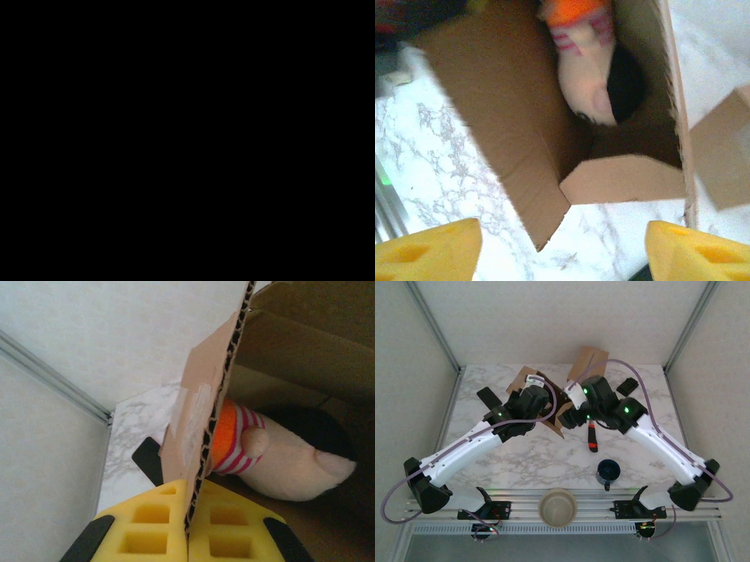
| the plush toy @ column 583, row 76 in-plane fingertip correction (millimeters) | 21 to the right, 31 up |
| gripper advance needed to reach the plush toy @ column 583, row 76 (millimeters) | 195 |
